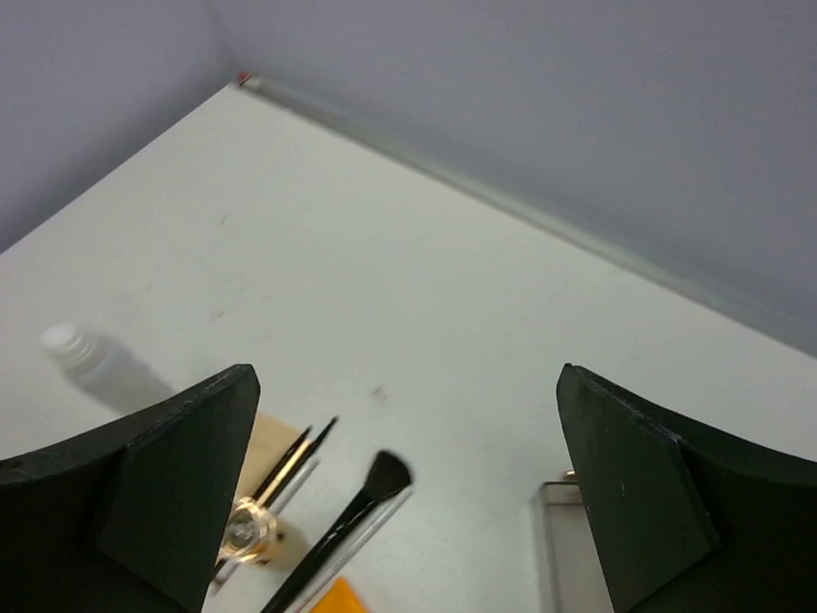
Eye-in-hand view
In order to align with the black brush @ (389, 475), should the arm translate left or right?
left
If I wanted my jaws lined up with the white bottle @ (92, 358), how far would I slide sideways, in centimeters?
left: 23.1
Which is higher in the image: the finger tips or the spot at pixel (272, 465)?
the finger tips
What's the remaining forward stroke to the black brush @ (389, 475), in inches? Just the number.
3.5
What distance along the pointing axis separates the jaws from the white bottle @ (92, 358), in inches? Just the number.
5.0
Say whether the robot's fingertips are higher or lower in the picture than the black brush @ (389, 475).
higher
